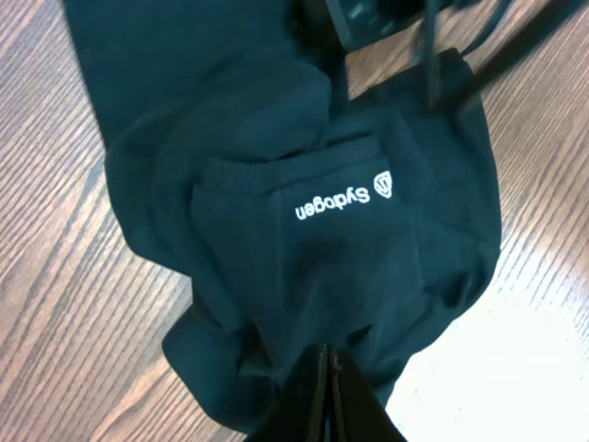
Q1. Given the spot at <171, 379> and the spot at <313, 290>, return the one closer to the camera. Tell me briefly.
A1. Looks like the spot at <313, 290>.

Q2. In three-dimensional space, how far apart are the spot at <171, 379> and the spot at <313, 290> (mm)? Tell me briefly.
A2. Looks like 141 mm.

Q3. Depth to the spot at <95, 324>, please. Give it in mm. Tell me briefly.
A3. It's roughly 309 mm from the lens.

